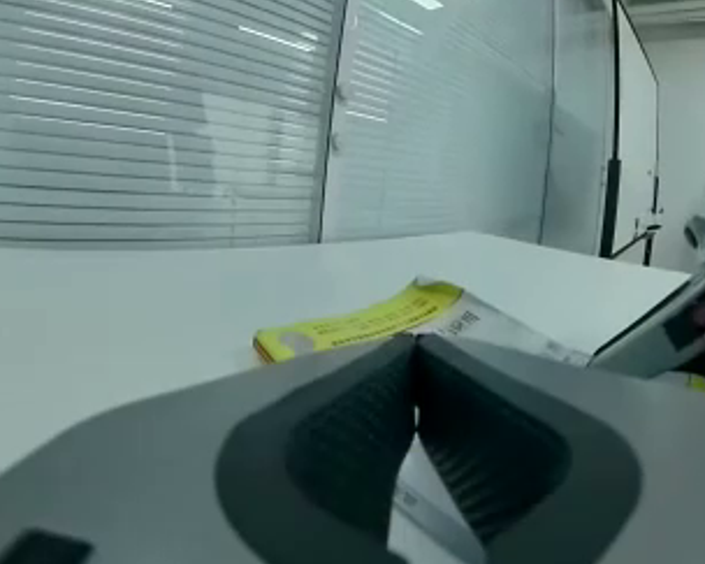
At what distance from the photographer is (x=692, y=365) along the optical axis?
168mm

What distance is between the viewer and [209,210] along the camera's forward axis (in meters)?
0.523

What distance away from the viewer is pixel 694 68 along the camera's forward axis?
182.0 centimetres

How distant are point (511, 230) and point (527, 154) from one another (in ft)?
0.958

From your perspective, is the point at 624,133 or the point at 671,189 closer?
the point at 624,133

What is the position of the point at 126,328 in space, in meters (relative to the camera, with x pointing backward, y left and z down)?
(-0.283, 0.185, 0.048)

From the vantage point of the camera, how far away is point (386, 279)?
0.475 metres

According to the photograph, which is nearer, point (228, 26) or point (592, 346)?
point (592, 346)

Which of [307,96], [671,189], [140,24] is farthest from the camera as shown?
[671,189]

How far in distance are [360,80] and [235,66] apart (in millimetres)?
251

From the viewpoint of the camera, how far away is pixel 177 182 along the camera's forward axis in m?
0.479

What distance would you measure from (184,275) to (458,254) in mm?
461

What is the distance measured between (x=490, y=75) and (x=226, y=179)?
0.823 metres

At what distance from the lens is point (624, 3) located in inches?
71.50

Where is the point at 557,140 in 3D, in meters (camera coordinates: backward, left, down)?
(-1.266, -0.895, -0.570)

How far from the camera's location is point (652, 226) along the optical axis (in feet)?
4.900

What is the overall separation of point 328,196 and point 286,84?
0.700 ft

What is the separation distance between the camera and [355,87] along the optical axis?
596 mm

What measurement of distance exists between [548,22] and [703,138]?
2.449 meters

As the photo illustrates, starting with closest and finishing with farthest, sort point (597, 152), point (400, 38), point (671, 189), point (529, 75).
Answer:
1. point (400, 38)
2. point (529, 75)
3. point (597, 152)
4. point (671, 189)

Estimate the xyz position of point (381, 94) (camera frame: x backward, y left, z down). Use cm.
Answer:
(-63.6, -5.2, -37.7)

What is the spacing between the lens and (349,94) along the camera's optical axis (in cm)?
58.4

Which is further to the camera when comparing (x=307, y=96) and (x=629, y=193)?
(x=629, y=193)
